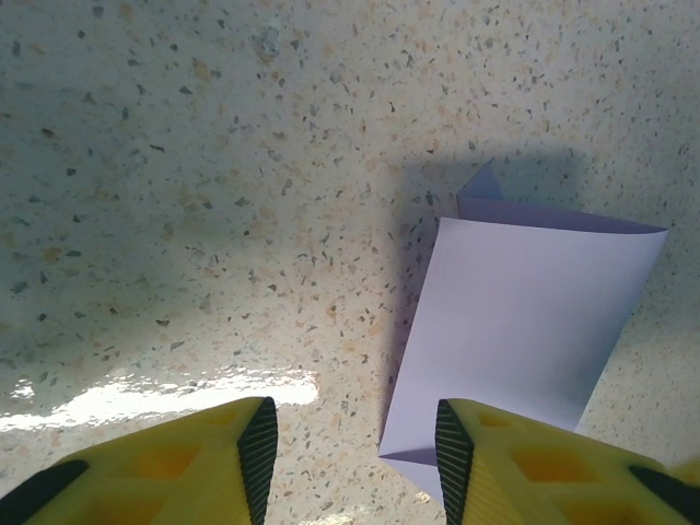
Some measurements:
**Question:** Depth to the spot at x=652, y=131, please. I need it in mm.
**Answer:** Approximately 224 mm.

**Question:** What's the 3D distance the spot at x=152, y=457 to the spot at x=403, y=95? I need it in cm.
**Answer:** I get 11.7 cm.

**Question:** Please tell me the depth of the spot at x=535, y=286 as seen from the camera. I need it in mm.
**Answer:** About 151 mm from the camera.

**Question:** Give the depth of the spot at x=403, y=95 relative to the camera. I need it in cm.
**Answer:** About 13.4 cm from the camera.

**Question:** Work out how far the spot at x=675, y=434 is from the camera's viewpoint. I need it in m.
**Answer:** It's roughly 0.370 m from the lens.

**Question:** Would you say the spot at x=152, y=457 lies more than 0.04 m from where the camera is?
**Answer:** yes

